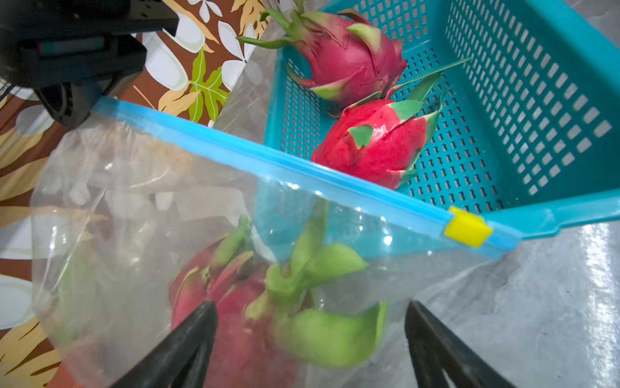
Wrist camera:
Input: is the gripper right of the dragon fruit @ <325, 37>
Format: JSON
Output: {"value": false}
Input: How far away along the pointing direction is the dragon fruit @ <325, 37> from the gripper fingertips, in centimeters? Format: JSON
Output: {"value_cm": 26.3}
